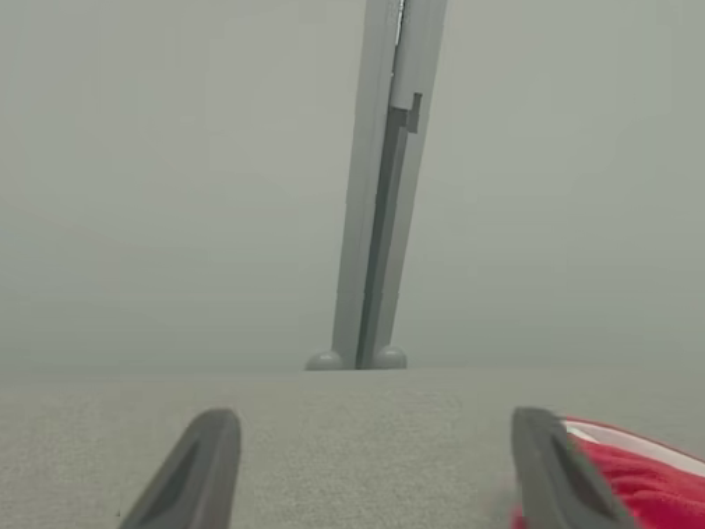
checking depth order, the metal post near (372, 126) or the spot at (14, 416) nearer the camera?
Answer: The spot at (14, 416).
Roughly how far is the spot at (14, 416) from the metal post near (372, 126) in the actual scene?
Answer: 16.5 inches.
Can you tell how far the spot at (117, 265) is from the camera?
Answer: 24.8 inches.
